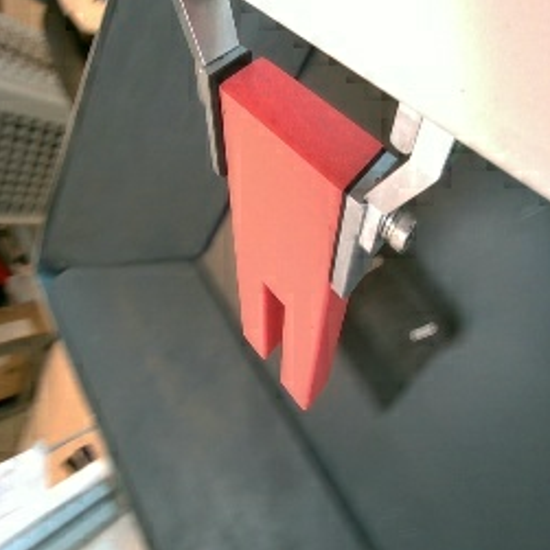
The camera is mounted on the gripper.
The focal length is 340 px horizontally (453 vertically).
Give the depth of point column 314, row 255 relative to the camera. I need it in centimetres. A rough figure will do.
About 13 centimetres.
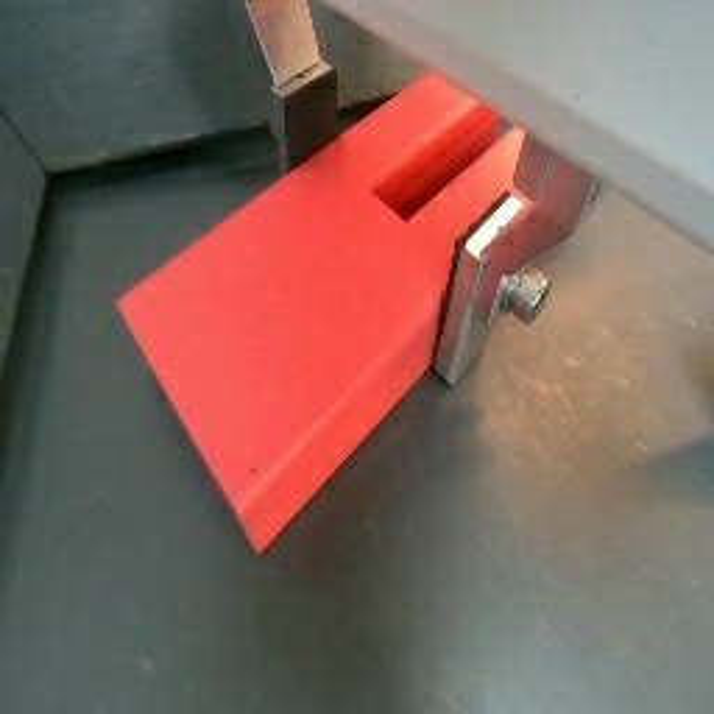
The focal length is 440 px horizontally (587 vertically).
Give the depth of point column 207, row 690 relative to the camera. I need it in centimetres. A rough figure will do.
About 10 centimetres.
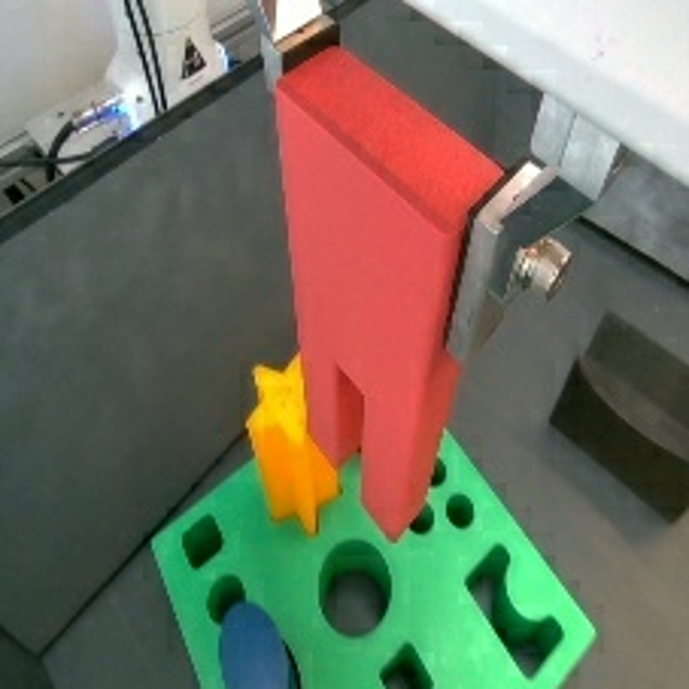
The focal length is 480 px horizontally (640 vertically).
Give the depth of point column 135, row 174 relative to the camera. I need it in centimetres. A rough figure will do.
About 40 centimetres.
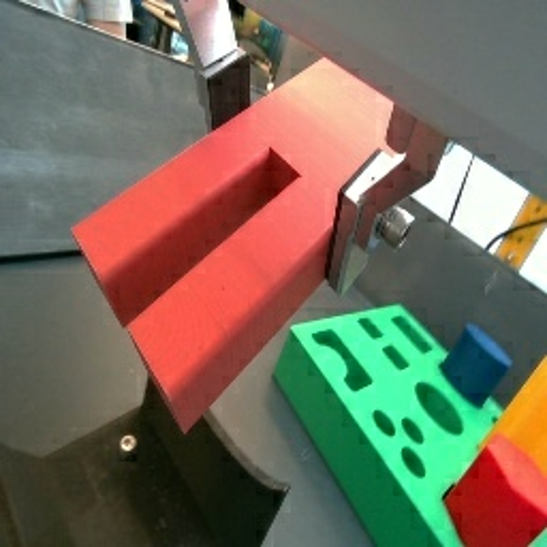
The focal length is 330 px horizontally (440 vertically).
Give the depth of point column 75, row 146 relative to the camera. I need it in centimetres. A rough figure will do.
About 37 centimetres.
